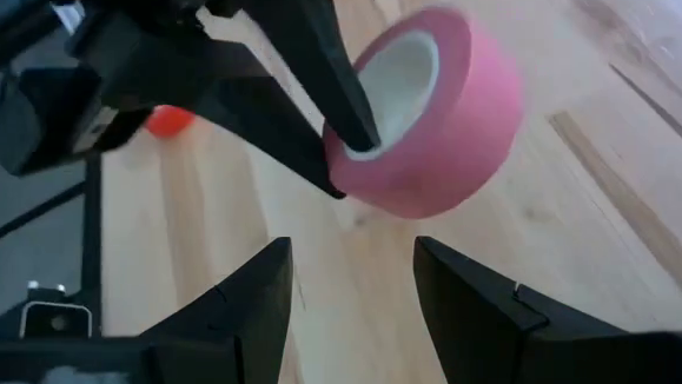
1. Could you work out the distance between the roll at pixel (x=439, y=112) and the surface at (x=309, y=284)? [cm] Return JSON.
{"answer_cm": 15.0}
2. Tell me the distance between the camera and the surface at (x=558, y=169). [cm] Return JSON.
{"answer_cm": 20.3}
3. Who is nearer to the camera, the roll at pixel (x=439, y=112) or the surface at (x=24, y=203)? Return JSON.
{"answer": "roll at pixel (x=439, y=112)"}
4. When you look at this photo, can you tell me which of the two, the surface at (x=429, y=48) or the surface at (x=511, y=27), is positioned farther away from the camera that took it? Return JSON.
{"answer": "surface at (x=511, y=27)"}
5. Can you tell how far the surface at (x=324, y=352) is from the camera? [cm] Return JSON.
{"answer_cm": 20.5}
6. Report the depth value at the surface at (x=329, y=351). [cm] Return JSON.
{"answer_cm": 20.4}
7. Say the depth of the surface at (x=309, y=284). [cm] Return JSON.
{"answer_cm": 22.3}
